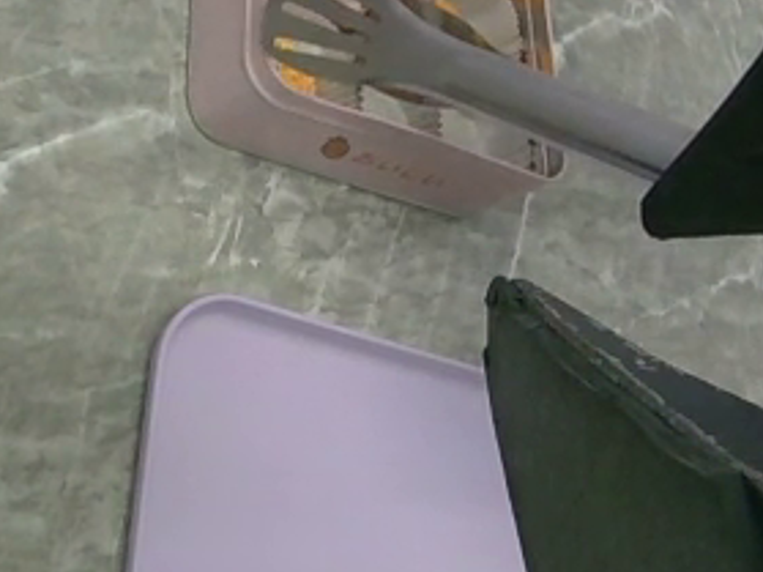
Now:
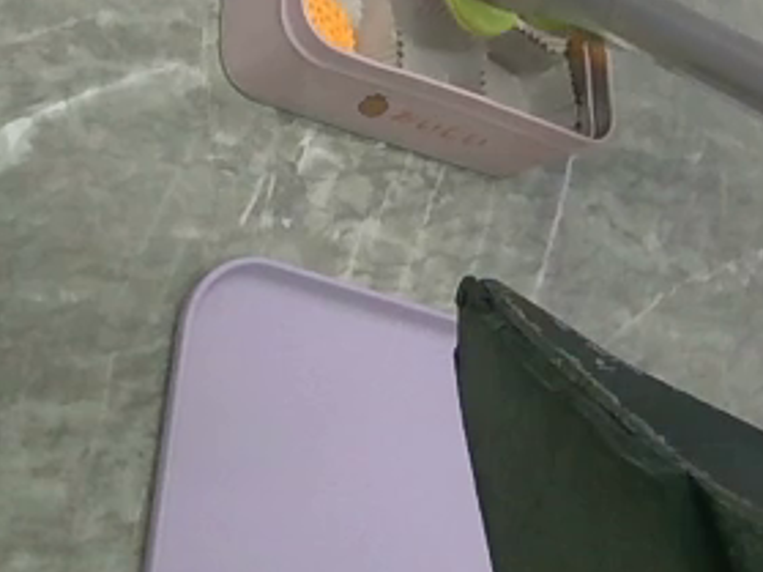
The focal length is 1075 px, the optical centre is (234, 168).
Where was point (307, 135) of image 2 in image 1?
[273, 178]
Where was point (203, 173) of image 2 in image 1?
[173, 215]
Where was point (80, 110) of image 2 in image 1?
[54, 155]
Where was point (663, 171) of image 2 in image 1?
[616, 210]
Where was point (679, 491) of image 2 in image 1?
on the gripper
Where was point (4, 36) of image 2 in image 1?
out of view
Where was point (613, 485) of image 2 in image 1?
on the gripper
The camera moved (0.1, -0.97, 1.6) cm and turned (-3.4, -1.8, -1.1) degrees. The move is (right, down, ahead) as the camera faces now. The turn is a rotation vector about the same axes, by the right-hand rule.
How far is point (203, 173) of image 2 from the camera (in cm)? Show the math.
Match in image 1: (173, 215)
Lens distortion: small
Without the rotation = (173, 215) rotated by (3.4, 1.8, 1.1) degrees = (207, 150)
Disparity in y = 150 − 173 = -23 px
Pixels from centre = 150 − 168 = -18 px
Depth = (focal length × move down − pixels from centre × move ahead) ÷ disparity = (1075 × (-0.97) − (-18) × 1.6) ÷ (-23) = (-1042.75 − (-28.8)) ÷ (-23) = -1013.95 ÷ (-23) = 44.1 cm
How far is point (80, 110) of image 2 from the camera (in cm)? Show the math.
Match in image 1: (54, 155)
Lens distortion: small
Without the rotation = (54, 155) rotated by (3.4, 1.8, 1.1) degrees = (89, 88)
Disparity in y = 88 − 110 = -22 px
Pixels from centre = 88 − 168 = -80 px
Depth = (focal length × move down − pixels from centre × move ahead) ÷ disparity = (1075 × (-0.97) − (-80) × 1.6) ÷ (-22) = (-1042.75 − (-128)) ÷ (-22) = -914.75 ÷ (-22) = 41.6 cm
